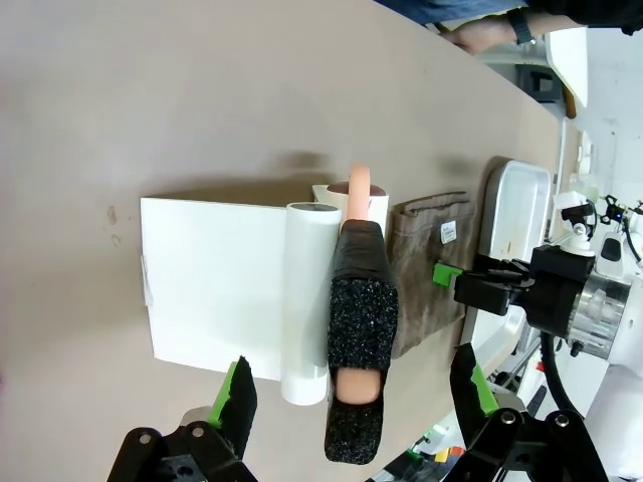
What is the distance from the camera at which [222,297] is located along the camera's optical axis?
0.19m

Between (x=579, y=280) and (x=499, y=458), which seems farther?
(x=579, y=280)

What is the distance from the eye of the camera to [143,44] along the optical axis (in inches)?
6.37

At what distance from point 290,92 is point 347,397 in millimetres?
198

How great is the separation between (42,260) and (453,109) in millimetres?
405

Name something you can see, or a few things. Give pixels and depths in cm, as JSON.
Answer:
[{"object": "white stand", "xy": [212, 291], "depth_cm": 19.4}]

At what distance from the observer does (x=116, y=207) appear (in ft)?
0.58

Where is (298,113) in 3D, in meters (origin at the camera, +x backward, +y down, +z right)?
(-0.244, -0.093, -0.016)

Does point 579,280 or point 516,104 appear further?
point 516,104

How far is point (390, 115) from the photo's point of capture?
0.31m

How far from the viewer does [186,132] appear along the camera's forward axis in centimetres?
19.5

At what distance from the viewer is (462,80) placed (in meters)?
0.38

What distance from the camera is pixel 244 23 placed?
197mm

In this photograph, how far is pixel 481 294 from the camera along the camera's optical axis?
338 mm

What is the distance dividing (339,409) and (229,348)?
0.327 ft

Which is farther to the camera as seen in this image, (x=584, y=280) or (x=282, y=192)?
(x=584, y=280)

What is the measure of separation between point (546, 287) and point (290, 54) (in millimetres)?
316

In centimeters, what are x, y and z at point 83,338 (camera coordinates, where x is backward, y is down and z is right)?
(-17.9, 5.5, -14.1)
